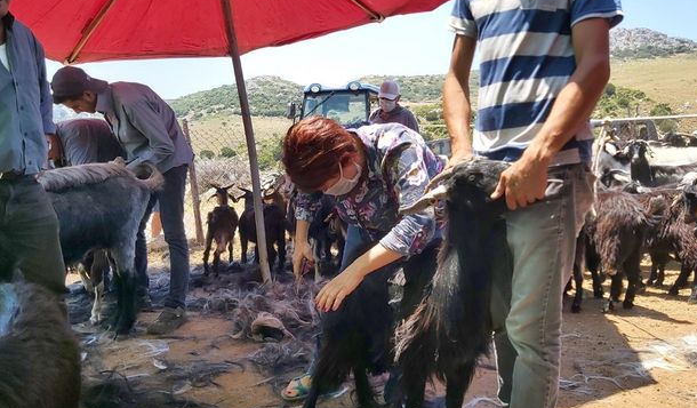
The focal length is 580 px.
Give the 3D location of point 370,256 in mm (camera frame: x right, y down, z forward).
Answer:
(93, 219, 2408)

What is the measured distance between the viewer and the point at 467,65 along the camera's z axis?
8.10 ft

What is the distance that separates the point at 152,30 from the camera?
19.6ft

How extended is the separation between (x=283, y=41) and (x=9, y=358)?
574cm

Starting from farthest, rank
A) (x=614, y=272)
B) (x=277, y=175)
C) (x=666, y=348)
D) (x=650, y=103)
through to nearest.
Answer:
1. (x=650, y=103)
2. (x=277, y=175)
3. (x=614, y=272)
4. (x=666, y=348)

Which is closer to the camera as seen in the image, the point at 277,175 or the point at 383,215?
the point at 383,215

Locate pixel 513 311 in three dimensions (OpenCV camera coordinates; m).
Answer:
(0.58, 0.38, 2.03)

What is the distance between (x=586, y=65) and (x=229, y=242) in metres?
6.56

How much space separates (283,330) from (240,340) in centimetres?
38

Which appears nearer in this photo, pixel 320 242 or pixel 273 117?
pixel 320 242

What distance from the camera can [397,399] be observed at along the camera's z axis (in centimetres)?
277

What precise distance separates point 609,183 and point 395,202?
22.9ft

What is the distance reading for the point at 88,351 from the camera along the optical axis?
13.7 ft

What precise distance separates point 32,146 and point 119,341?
2333mm

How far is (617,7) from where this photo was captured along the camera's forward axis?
73.9 inches

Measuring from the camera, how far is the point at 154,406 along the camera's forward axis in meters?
3.39

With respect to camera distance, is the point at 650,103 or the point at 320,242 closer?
the point at 320,242

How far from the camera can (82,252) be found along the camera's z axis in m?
4.66

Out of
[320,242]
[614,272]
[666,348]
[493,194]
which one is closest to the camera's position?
[493,194]

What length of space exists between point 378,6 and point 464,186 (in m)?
3.86

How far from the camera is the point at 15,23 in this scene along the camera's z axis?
9.86 feet

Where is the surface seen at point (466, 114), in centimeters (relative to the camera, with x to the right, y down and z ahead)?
(50, -38, 244)

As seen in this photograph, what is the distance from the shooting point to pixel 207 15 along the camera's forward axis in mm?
5860
